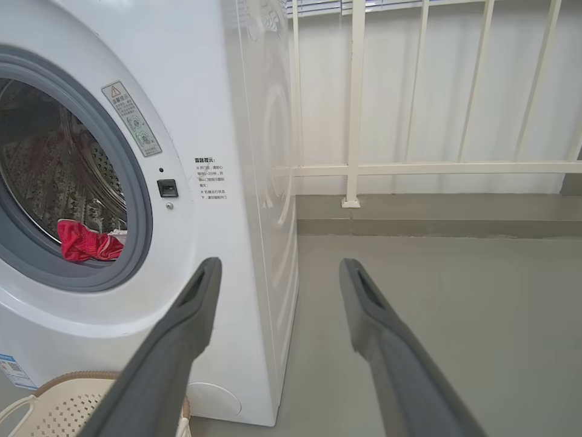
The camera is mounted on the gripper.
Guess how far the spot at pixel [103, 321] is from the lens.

469 mm

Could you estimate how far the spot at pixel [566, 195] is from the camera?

1295 mm

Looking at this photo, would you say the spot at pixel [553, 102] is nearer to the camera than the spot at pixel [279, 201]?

no

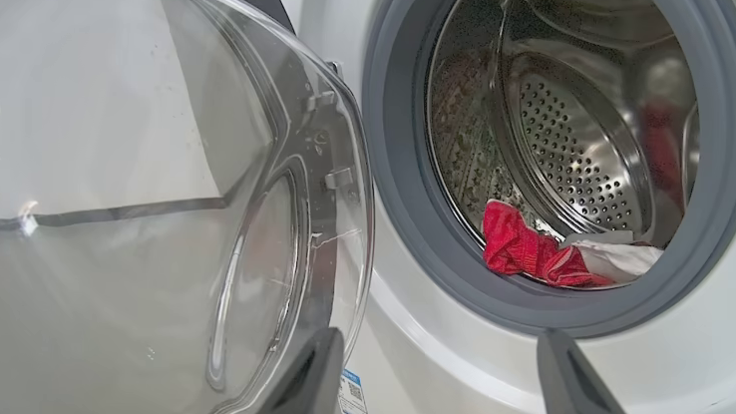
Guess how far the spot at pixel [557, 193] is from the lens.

794 mm

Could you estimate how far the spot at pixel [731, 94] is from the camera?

275 mm

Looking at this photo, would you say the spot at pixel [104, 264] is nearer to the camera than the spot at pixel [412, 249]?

yes

